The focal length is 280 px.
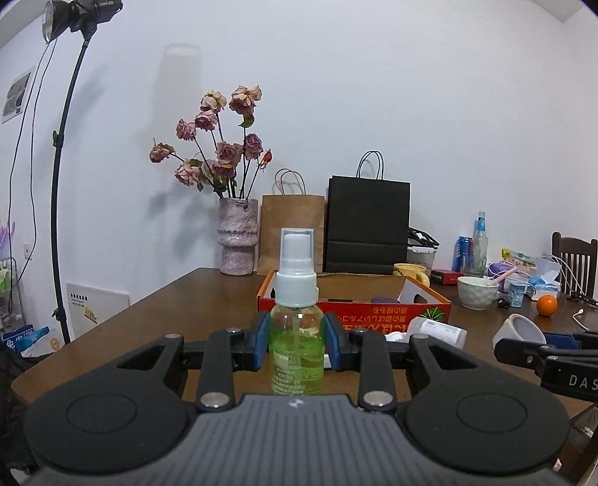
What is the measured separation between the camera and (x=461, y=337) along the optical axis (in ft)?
1.04

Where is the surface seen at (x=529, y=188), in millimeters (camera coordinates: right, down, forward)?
(1009, -268, 887)

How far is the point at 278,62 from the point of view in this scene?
2.866ft

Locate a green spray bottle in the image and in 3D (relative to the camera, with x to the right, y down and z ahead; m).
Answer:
(296,359), at (-0.001, 0.055, 0.132)

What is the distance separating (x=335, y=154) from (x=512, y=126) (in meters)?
0.83

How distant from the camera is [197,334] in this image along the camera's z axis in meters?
0.43

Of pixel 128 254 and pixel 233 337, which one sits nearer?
pixel 233 337

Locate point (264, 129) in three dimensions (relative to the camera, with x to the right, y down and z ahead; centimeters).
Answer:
(-12.0, -42.0, 91.1)

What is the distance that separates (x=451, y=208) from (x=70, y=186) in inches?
64.77

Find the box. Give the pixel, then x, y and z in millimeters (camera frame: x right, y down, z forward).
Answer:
(392, 312), at (153, 102, 428)

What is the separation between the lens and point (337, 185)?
831mm

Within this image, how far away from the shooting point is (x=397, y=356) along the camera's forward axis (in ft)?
0.31

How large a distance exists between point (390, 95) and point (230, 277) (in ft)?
2.79

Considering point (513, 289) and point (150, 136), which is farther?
point (150, 136)

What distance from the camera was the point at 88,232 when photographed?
3.220 feet

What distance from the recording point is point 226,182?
825mm

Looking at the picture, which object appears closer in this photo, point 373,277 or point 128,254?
point 373,277

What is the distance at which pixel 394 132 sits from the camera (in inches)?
35.19

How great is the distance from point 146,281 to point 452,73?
1.51m
